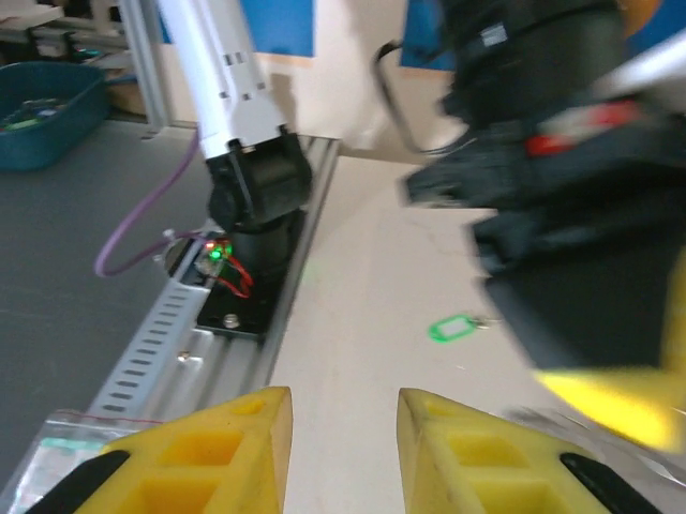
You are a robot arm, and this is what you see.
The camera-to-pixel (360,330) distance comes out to 402 mm.
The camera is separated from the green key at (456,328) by 409 mm.
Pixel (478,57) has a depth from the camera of 139 mm.
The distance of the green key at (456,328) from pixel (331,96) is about 411 mm.
